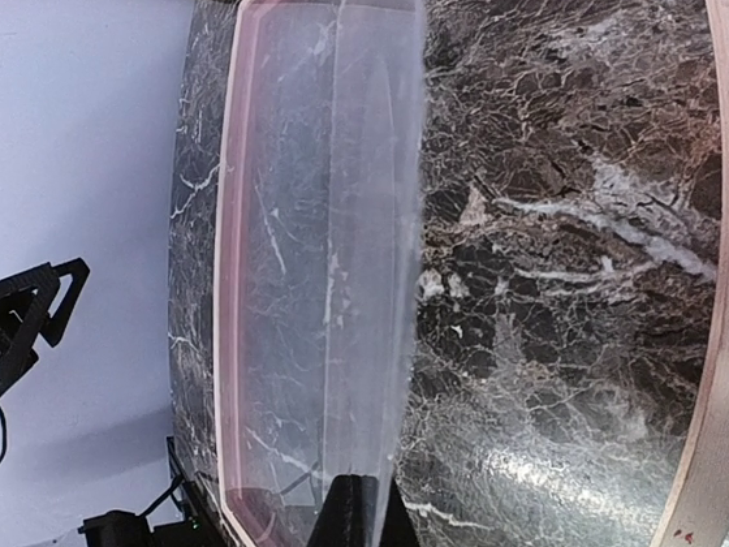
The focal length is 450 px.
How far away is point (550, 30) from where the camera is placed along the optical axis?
12.3 centimetres

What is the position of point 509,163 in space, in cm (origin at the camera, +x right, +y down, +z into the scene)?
(4.9, -3.7, 14.1)

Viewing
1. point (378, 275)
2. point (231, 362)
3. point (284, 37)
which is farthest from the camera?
point (231, 362)

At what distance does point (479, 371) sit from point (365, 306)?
0.067 m

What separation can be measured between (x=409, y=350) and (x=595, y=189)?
0.321 ft

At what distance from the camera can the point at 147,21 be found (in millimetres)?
541

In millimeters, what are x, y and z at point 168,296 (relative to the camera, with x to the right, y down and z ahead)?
(-265, 32, 564)

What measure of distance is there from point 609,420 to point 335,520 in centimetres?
8.7

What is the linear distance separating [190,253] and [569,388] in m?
0.427

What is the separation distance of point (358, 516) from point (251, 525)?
0.956 ft

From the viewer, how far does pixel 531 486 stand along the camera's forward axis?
132mm

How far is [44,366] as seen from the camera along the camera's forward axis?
0.513m

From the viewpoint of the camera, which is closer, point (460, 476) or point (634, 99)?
point (634, 99)

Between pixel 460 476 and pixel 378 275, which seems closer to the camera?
pixel 460 476

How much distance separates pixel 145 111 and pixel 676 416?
676 millimetres

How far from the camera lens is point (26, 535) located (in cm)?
48.9

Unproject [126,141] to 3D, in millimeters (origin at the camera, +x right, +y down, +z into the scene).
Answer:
(-339, -187, 556)

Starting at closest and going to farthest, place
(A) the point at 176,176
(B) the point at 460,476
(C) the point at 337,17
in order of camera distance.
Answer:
(B) the point at 460,476 → (C) the point at 337,17 → (A) the point at 176,176

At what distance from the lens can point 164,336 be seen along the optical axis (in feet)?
2.038

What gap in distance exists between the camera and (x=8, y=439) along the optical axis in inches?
18.91

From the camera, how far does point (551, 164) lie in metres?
0.128

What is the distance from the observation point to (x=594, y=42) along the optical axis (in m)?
0.111
